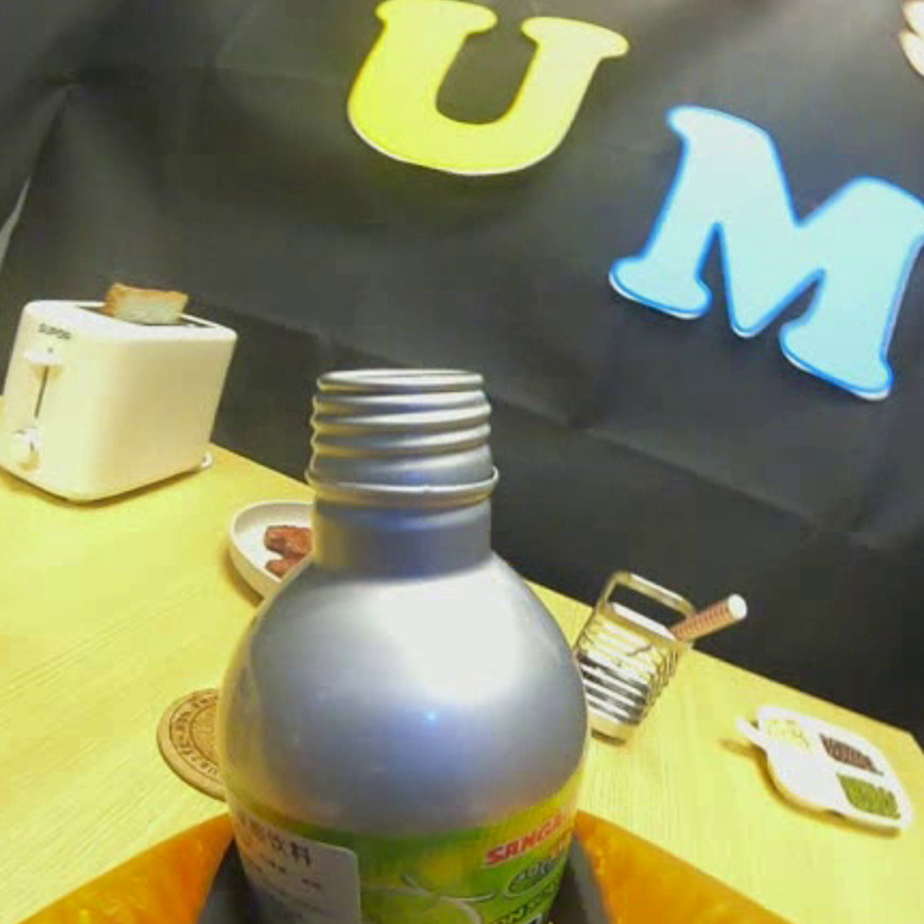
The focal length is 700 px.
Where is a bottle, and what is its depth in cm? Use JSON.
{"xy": [401, 710], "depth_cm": 9.2}
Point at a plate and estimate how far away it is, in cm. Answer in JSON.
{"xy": [288, 511], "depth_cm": 62.2}
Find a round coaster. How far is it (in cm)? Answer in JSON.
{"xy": [191, 714], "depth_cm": 35.1}
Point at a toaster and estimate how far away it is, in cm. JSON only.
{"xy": [116, 382], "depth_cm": 52.4}
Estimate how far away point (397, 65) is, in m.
0.684
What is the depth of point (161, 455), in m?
0.630
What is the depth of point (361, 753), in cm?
9.1
